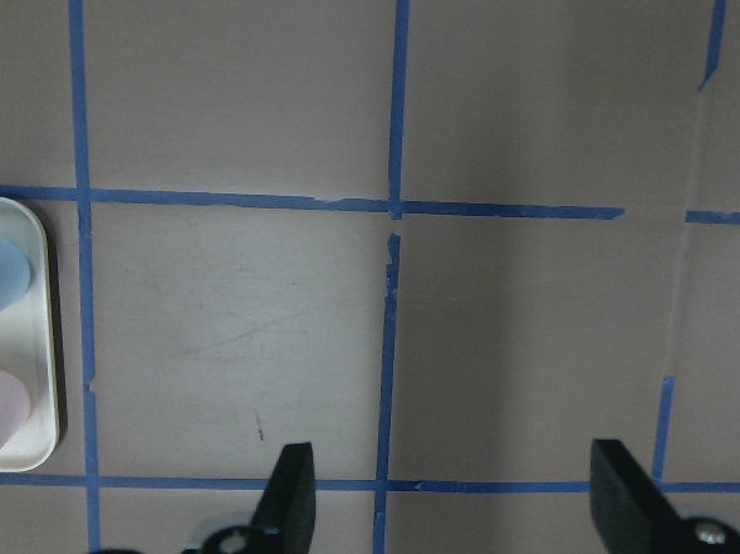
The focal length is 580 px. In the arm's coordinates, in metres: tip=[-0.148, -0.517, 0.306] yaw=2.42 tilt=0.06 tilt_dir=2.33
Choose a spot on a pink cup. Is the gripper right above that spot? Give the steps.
Pink cup: at (15, 400)
Going straight down, the gripper lands at: (401, 280)
Offset right in the image: about -0.300 m
Offset up in the image: about -0.080 m
Image right, in the arm's axes = (cos(yaw), sin(yaw)) = (cos(2.42), sin(2.42)) = (-0.751, 0.661)
Image up, in the arm's axes = (-sin(yaw), cos(yaw)) = (-0.661, -0.751)
Move = offset right * image right + offset up * image up = -0.300 * (-0.751, 0.661) + (-0.080) * (-0.661, -0.751) = (0.278, -0.138) m
New position = tip + move = (-0.148, -0.517) + (0.278, -0.138) = (0.130, -0.655) m
Length of the move = sqrt(0.278^2 + (-0.138)^2) = 0.310 m
Lined up (within 0.02 m)? 0.310 >= 0.02, so no
